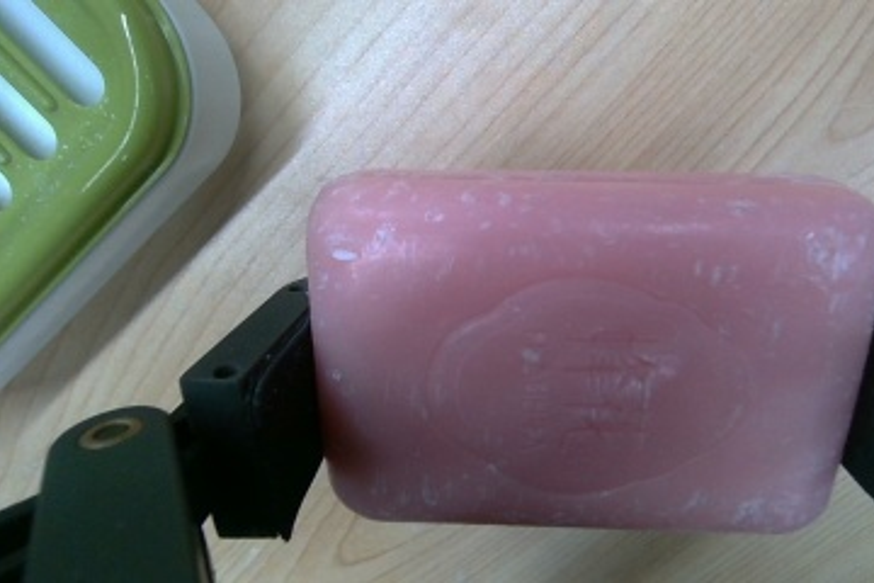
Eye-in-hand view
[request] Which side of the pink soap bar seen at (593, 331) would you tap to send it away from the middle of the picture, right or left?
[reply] left
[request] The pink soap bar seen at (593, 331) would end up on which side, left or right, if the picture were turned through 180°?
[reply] left
